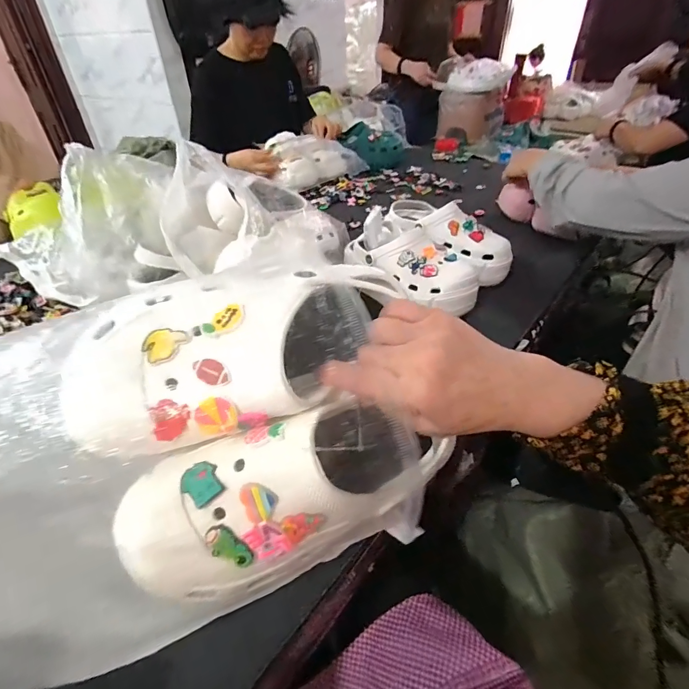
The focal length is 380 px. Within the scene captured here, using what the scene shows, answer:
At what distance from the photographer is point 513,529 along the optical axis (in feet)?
2.573

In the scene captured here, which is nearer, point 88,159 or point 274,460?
point 274,460

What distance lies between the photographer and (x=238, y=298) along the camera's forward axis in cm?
25.3

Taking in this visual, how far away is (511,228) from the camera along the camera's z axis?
95.4cm

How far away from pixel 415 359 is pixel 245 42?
1549 mm

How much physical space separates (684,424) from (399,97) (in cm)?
261.7

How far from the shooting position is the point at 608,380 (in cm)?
26.0

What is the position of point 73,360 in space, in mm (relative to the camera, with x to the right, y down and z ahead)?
(-157, 9, 222)

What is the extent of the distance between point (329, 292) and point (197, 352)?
91 millimetres

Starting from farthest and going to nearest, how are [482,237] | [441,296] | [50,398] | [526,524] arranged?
[526,524], [482,237], [441,296], [50,398]

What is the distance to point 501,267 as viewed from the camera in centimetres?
69.3

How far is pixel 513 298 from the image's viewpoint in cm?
89.3

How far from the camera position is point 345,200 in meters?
1.113

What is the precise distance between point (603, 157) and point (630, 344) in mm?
1347

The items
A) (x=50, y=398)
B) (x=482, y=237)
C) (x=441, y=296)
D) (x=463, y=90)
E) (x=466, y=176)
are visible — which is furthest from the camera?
(x=463, y=90)

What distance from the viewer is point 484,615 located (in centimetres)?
79.5

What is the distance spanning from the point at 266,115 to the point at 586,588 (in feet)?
5.762

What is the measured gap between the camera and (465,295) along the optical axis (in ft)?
1.955

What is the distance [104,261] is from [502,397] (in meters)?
0.574

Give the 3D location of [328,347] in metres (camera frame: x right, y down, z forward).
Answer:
(-0.010, 0.002, 0.236)

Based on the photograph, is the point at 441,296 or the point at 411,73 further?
the point at 411,73

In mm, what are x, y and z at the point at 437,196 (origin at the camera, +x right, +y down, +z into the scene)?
(286, -453, 1175)

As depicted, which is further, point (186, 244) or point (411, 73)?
point (411, 73)
